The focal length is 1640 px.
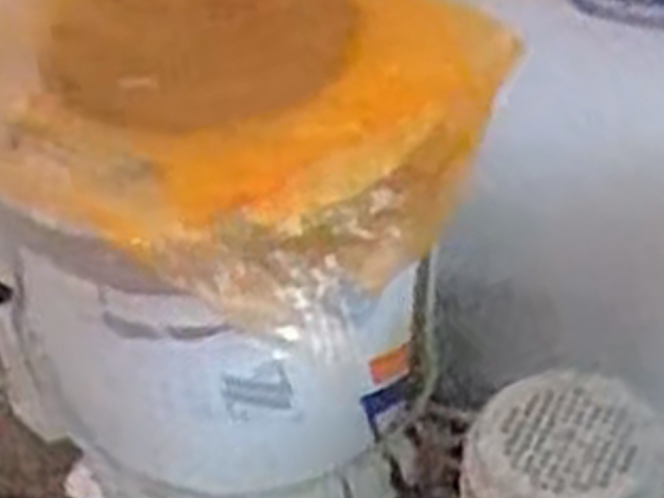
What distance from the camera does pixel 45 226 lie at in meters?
1.080

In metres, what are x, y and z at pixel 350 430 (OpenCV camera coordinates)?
(0.014, 0.139, 1.252)

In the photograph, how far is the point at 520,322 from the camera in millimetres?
1484

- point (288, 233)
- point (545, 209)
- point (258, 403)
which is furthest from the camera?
point (545, 209)

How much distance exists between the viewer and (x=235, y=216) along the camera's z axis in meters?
1.066

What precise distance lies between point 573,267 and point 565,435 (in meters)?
0.206

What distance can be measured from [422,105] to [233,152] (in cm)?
13.1

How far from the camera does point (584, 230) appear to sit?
142.5 cm

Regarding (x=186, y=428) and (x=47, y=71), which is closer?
(x=47, y=71)

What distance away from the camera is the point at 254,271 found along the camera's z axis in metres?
1.056

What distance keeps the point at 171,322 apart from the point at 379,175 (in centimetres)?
17.2

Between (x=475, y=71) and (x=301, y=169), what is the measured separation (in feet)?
0.440

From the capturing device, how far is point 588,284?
145.5 cm

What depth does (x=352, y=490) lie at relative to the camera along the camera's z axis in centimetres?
131.7

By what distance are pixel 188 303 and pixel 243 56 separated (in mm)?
175

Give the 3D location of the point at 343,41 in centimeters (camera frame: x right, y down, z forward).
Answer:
(0.8, -14.2, 112.4)

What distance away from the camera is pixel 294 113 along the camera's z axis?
3.642ft

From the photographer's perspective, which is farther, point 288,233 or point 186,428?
point 186,428

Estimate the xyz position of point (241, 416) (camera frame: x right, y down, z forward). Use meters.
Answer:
(-0.064, 0.119, 1.179)

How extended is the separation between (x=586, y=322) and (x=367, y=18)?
0.474 metres

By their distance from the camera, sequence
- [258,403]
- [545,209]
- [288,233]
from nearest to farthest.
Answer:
[288,233] < [258,403] < [545,209]

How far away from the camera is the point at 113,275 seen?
42.89 inches

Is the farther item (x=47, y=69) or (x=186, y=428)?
(x=186, y=428)
